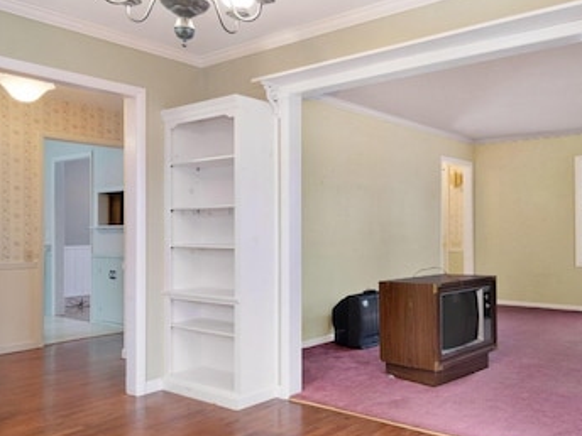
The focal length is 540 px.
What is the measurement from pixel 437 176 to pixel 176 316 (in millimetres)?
4541

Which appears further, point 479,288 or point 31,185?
point 31,185

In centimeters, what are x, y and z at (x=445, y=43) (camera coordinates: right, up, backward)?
(90, 102, -311)

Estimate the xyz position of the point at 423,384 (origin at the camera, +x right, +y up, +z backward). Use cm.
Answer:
(104, -130, -408)

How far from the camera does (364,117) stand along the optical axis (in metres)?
6.47

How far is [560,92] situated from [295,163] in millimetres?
3153

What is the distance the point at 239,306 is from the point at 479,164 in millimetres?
5887

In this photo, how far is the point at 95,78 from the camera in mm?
4186

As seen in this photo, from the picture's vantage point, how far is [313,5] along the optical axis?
3544mm

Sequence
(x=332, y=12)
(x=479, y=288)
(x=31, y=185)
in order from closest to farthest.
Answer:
(x=332, y=12) < (x=479, y=288) < (x=31, y=185)

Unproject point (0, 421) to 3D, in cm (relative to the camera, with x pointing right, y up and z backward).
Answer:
(-185, -134, -383)

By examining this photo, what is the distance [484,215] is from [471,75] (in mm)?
4039

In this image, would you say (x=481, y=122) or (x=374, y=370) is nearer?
(x=374, y=370)

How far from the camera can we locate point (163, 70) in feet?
15.1

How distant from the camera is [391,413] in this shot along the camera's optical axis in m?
3.51

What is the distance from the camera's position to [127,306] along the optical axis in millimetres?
4376

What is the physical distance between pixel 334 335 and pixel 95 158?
4.42m

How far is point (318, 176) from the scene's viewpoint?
233 inches

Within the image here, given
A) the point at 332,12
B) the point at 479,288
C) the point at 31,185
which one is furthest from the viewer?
the point at 31,185

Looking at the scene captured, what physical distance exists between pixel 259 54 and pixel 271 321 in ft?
6.70

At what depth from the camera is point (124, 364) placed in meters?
5.36

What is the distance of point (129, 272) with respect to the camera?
14.5 ft
